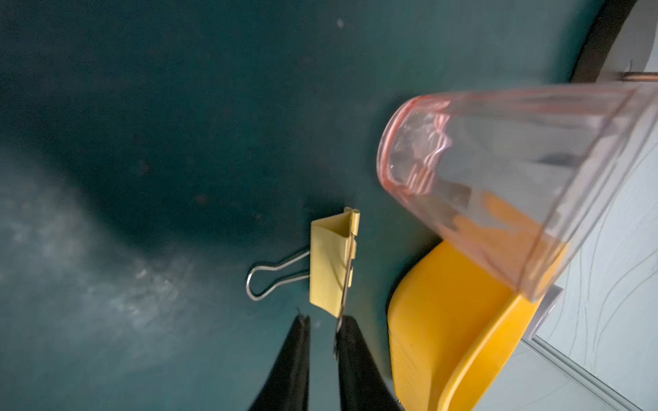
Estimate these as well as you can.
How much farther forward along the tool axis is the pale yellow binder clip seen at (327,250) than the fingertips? I'd say 0.022 m.
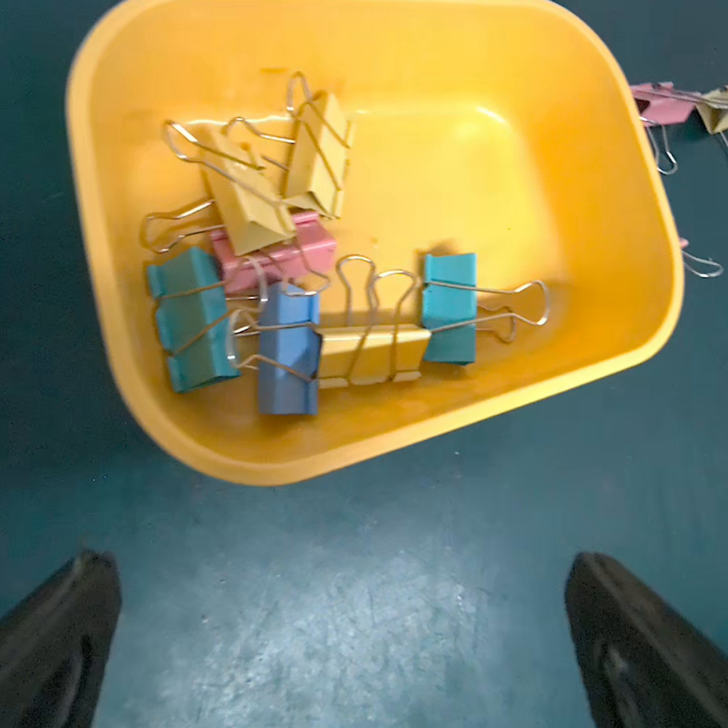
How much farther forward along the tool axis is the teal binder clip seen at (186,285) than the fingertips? I'd say 0.114 m.
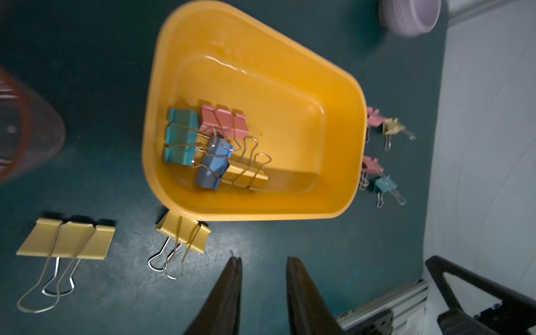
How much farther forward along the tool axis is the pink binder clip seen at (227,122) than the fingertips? I'd say 0.136 m.
